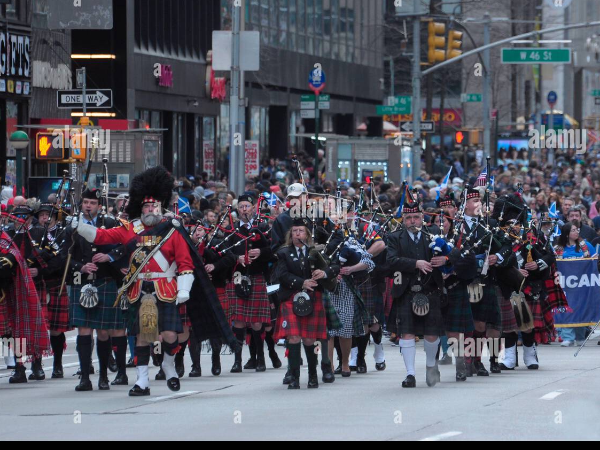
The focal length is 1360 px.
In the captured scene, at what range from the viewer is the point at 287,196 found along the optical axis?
1382 cm

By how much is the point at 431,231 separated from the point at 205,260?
96.6 inches

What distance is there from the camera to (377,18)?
61461 mm

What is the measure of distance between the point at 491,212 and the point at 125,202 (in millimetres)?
3962

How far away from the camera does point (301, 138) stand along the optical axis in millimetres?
53748

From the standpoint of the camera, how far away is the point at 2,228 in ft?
43.4

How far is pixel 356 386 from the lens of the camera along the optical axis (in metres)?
12.9

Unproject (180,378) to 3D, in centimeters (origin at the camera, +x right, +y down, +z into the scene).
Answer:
(-122, 158, 1396)

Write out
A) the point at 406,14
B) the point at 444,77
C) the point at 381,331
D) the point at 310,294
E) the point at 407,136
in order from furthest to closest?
the point at 444,77, the point at 407,136, the point at 406,14, the point at 381,331, the point at 310,294

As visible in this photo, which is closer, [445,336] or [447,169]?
[445,336]

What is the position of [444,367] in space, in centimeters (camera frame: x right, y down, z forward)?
(162, 159, 1515)

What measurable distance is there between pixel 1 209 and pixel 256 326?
2967 mm

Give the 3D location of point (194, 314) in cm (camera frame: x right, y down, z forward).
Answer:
(-96, 81, 1237)

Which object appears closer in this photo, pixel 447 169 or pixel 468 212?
pixel 468 212

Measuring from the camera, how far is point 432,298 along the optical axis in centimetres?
1284

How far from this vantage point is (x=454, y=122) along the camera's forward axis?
6638 centimetres

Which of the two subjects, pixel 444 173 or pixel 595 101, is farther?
pixel 595 101

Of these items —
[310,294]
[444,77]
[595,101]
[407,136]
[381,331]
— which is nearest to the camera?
[310,294]

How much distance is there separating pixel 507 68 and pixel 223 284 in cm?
5469

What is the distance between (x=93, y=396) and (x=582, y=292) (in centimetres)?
975

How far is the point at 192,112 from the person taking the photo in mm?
42418

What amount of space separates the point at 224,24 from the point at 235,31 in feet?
66.0

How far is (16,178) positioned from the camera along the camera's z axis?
26553 mm
